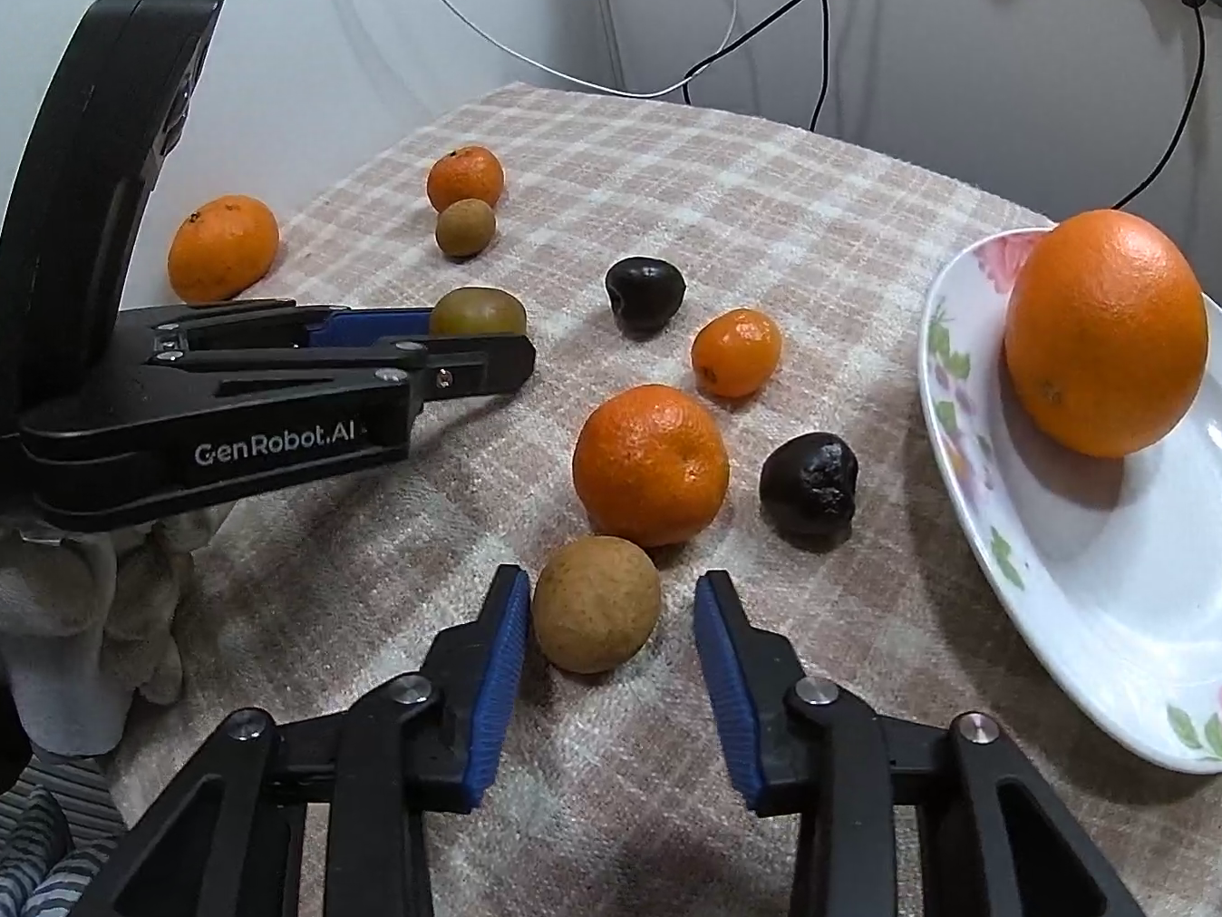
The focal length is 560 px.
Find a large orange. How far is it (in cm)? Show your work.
Location: (648, 462)
Endpoints: (616, 395), (685, 540)
Size in the image = √((685 - 616)² + (540 - 395)²) = 161 px
Physical size ≈ 3.7 cm
Distance = focal length · physical size / size in the image = 560 · 3.7 / 161 = 12.9 cm
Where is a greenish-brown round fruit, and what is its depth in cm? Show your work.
Location: (467, 310)
Endpoints: (431, 311), (525, 311)
Size in the image = 525 - 431 = 94 px
Physical size ≈ 3.1 cm
Distance = focal length · physical size / size in the image = 560 · 3.1 / 94 = 18.5 cm
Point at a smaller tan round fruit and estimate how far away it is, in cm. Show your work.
Location: (598, 592)
Endpoints: (596, 536), (596, 673)
Size in the image = 673 - 536 = 137 px
Physical size ≈ 2.9 cm
Distance = focal length · physical size / size in the image = 560 · 2.9 / 137 = 11.9 cm
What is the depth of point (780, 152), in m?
0.246
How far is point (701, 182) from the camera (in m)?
0.238
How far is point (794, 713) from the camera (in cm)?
7.2
